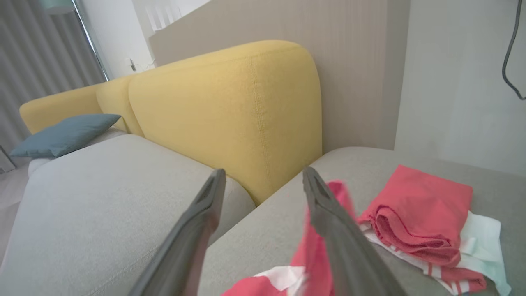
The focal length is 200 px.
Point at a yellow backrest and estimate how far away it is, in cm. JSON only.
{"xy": [230, 111], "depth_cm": 52.6}
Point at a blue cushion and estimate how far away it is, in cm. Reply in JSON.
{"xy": [65, 133], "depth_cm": 113.1}
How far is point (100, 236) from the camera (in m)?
0.422
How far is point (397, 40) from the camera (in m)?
0.527
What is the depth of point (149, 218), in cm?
45.7
